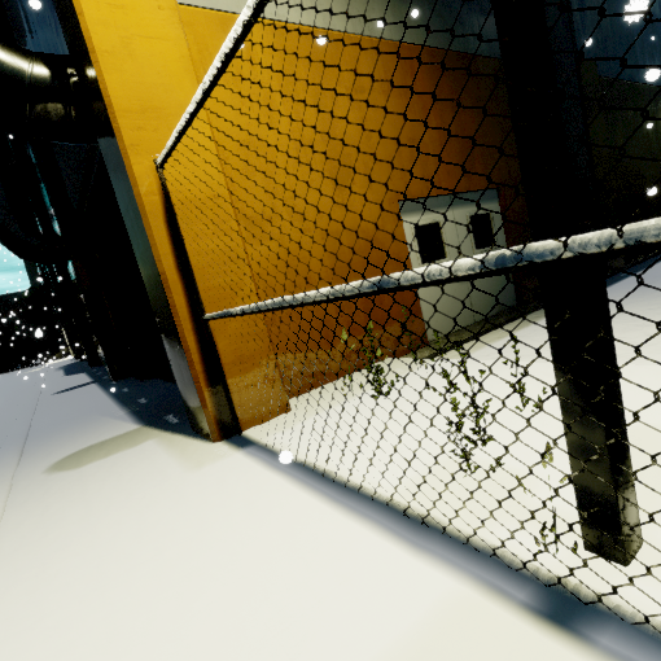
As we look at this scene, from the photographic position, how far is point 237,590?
7.19ft

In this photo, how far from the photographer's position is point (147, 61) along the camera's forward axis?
174 inches

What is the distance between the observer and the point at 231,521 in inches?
113

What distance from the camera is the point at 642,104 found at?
12359 millimetres

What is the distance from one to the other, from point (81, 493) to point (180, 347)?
5.54ft

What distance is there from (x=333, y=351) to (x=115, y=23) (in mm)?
4328

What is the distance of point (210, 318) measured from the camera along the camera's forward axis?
437 cm

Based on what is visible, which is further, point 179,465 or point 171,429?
point 171,429

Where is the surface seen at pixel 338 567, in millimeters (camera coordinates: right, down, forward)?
(50, 1238, 2139)

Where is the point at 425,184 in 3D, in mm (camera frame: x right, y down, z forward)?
(1684, -2539, 7204)

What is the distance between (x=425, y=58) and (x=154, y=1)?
468 centimetres

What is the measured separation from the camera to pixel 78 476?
4.80 m

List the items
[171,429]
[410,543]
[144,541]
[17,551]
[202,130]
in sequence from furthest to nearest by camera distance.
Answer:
[171,429], [202,130], [17,551], [144,541], [410,543]

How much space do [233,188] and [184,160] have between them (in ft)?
2.84

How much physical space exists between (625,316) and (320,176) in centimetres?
500

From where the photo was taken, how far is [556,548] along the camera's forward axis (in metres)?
1.80

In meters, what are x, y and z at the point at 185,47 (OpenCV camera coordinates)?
(-1.52, -3.02, 4.63)

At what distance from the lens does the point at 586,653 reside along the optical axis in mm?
1349

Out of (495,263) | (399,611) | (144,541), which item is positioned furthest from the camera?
(144,541)

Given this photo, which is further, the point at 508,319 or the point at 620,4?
the point at 620,4

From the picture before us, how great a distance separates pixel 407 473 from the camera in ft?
9.46

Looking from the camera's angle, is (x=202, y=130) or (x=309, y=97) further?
(x=309, y=97)

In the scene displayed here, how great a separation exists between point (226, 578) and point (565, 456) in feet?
7.12
